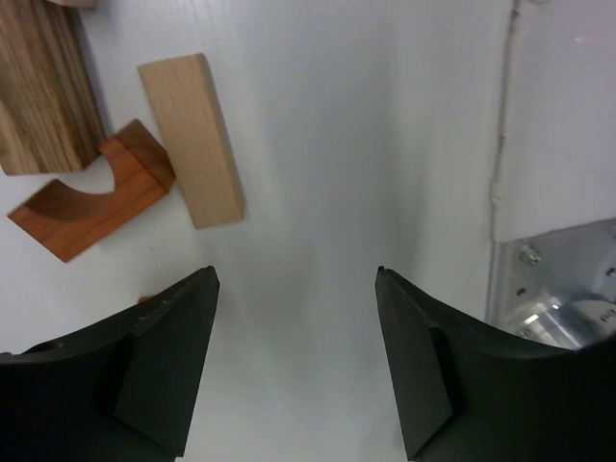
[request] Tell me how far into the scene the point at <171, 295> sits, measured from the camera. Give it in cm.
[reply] ~11.3 cm
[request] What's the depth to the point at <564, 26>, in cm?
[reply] ~16.3 cm
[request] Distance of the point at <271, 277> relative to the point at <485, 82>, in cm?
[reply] ~14.9 cm
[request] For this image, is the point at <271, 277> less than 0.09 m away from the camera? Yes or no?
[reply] no
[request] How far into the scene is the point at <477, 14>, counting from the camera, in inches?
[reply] ~6.4 in
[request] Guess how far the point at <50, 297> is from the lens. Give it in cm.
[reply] ~20.5 cm
